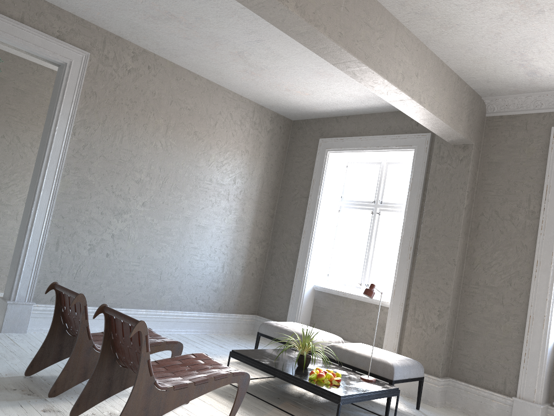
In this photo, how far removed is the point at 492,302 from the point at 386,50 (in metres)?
2.77

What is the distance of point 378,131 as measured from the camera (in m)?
6.29

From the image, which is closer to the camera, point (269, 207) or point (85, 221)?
point (85, 221)

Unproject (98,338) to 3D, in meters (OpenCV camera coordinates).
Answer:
(-1.60, 1.05, 3.85)

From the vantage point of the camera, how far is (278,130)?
285 inches

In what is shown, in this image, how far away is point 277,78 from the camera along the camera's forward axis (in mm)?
5768

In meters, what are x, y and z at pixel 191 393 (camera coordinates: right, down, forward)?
(-0.68, 1.18, 3.06)

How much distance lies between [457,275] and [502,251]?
1.70 ft

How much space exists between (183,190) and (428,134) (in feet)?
10.2

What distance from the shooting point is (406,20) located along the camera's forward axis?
12.9 ft

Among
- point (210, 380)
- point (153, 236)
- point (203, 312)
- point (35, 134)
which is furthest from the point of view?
point (35, 134)

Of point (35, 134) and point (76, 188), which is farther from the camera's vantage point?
point (35, 134)

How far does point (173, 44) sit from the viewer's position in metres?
5.33

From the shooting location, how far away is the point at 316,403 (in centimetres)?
424

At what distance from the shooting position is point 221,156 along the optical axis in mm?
6490

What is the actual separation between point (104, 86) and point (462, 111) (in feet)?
12.7

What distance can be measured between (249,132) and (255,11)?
370 cm

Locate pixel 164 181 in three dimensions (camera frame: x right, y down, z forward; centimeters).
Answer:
(-164, -32, 589)

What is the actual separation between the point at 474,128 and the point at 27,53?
15.4ft

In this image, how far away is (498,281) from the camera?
4.89 metres

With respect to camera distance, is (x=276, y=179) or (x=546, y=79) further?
(x=276, y=179)

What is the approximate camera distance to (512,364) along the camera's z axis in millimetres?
4646

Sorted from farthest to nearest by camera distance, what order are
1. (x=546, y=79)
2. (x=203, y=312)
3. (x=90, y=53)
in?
(x=203, y=312) → (x=90, y=53) → (x=546, y=79)
